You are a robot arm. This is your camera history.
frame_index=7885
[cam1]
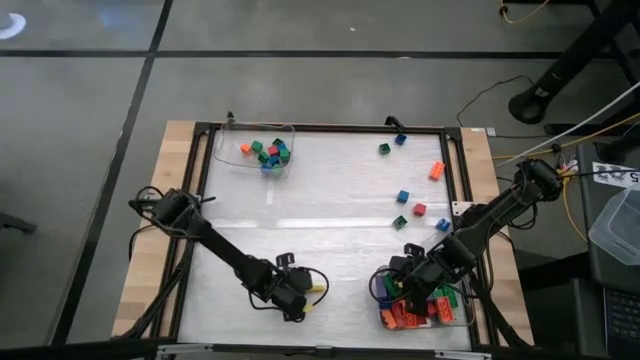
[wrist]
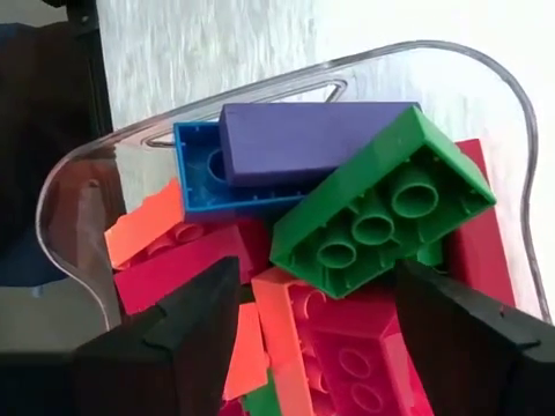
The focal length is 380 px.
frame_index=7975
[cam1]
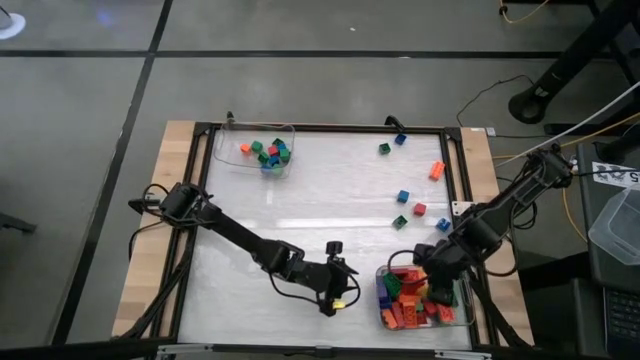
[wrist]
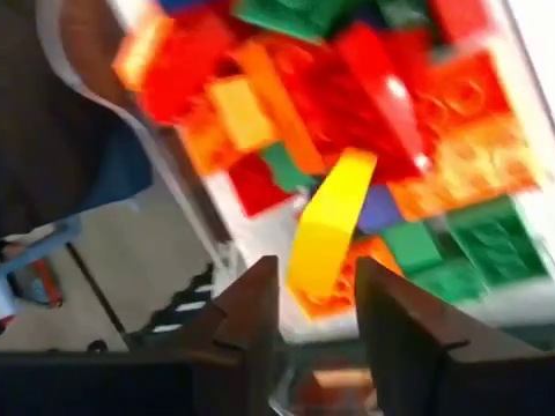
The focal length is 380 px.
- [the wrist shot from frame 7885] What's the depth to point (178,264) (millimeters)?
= 153
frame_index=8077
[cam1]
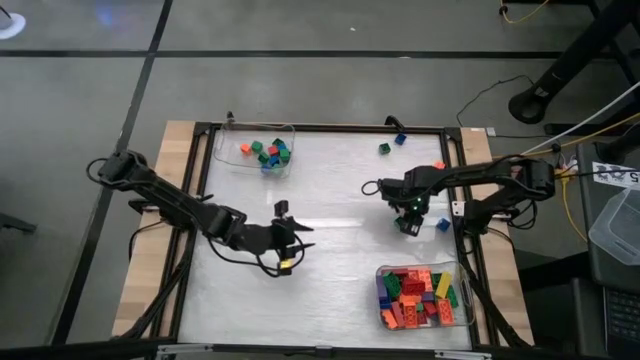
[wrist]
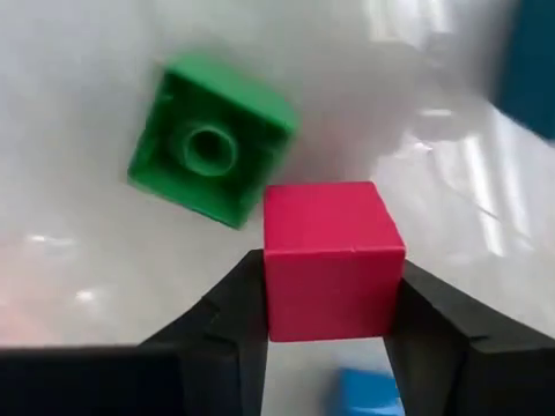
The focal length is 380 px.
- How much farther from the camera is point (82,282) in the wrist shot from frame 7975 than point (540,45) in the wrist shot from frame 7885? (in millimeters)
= 1717
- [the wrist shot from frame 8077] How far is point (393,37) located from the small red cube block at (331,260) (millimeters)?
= 60
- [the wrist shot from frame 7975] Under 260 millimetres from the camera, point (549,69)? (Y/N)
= Y
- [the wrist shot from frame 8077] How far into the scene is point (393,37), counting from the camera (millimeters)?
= 96
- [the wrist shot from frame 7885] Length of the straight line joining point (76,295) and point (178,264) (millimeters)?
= 1341
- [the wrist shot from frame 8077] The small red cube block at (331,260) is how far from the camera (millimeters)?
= 80
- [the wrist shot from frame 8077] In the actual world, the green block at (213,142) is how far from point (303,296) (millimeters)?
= 43
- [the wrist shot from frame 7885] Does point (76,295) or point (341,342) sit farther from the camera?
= point (76,295)
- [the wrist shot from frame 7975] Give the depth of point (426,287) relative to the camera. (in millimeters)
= 219
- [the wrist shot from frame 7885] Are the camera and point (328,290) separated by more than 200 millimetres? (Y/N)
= N
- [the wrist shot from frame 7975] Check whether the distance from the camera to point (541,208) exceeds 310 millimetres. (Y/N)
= N
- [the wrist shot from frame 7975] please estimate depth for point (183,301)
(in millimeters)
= 508
